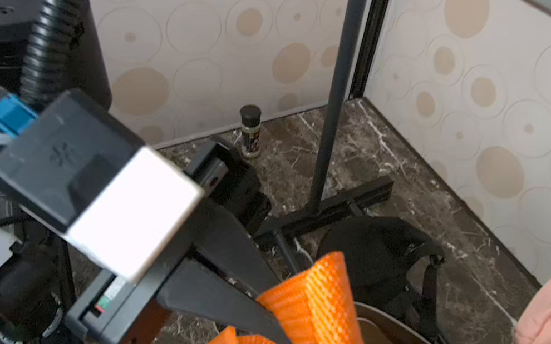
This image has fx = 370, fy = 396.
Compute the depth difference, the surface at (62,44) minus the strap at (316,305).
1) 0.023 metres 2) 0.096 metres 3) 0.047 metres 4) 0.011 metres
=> 3
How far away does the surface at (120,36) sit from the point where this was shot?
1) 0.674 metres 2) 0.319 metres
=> 1
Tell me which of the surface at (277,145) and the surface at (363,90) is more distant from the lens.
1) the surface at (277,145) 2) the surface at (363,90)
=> 2
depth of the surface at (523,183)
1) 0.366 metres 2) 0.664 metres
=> 2
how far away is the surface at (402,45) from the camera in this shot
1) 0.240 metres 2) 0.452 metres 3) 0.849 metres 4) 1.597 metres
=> 3
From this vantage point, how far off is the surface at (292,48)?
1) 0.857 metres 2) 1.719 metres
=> 1
